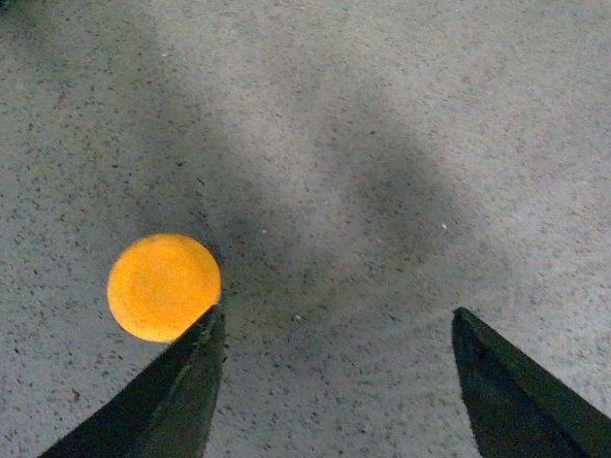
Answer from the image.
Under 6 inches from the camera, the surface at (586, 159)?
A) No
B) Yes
A
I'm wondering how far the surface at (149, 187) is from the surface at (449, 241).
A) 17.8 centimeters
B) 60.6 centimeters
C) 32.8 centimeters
A
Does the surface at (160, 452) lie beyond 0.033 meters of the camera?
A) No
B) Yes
B
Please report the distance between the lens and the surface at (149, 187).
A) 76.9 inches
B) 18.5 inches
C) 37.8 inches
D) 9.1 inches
D
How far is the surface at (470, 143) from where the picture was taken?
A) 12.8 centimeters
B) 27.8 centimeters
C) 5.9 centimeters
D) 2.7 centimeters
B
